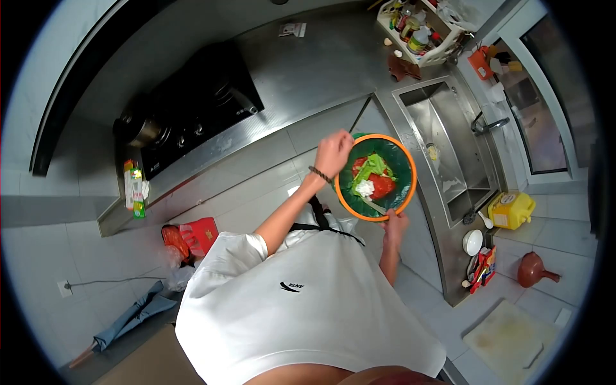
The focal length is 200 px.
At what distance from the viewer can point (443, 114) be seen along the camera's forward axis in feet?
2.76

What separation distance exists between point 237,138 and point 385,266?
0.70 m

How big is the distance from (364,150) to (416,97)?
603mm

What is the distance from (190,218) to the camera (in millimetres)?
1559

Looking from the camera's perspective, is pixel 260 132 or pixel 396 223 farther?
pixel 260 132

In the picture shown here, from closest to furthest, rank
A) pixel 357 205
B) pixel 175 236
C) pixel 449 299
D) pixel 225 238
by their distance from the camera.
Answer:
pixel 225 238
pixel 357 205
pixel 449 299
pixel 175 236

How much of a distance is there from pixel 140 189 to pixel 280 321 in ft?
3.21

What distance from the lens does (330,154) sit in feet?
1.44

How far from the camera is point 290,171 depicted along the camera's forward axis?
154.4 centimetres

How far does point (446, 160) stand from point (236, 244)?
1.11m

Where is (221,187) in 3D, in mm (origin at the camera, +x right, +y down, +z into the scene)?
(-581, -9, 1380)

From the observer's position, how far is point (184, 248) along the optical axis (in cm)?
129.3

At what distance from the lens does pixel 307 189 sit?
0.45 meters

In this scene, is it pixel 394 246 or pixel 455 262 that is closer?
pixel 394 246

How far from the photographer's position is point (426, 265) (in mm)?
886

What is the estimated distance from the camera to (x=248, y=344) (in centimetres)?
15.6

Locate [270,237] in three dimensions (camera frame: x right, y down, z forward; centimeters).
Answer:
(-6.9, 11.3, 44.5)

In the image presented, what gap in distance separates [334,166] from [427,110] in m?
0.90

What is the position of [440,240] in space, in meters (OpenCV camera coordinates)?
(0.654, 0.241, 0.736)

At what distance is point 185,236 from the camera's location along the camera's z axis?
125.9cm

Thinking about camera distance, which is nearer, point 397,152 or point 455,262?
point 397,152

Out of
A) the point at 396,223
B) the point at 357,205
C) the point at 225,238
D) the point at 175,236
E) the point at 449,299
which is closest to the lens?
the point at 225,238

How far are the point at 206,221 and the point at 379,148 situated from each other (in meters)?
1.37
